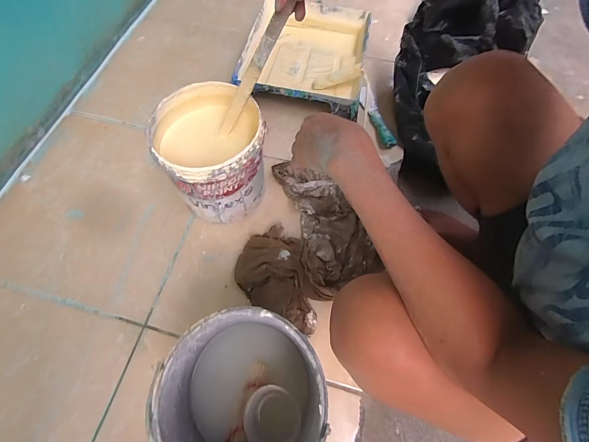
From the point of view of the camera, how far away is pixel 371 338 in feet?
0.865

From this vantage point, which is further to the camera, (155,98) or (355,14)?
(355,14)

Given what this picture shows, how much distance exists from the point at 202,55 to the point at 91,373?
0.756 meters

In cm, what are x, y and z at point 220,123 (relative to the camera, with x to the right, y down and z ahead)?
(-12.7, -16.5, 48.7)

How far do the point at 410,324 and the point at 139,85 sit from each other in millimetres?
788

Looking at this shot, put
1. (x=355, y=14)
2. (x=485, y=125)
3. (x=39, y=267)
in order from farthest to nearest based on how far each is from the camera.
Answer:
(x=355, y=14) → (x=39, y=267) → (x=485, y=125)

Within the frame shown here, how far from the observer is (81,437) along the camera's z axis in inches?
16.50

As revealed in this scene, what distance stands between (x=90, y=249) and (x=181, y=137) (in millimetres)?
290

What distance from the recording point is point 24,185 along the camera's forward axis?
0.599 meters

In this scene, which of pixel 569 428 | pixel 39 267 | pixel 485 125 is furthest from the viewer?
pixel 39 267

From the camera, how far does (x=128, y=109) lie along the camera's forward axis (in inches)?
26.91

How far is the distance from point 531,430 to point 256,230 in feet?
1.489

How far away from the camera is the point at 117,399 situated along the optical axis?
0.447m

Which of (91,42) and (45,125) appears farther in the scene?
(91,42)

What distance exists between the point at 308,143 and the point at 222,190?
0.203m

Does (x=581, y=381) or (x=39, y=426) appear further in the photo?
(x=39, y=426)

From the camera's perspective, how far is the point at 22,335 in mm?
477

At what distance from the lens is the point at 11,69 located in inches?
21.07

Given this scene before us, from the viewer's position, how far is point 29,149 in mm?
610

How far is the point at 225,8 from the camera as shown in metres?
0.852

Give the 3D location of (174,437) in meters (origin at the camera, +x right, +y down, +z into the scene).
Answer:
(-0.132, 0.236, 0.315)

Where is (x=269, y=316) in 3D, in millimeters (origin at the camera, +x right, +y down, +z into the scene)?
(-29, 108, 333)

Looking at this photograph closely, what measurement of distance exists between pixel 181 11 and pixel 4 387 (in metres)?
0.972
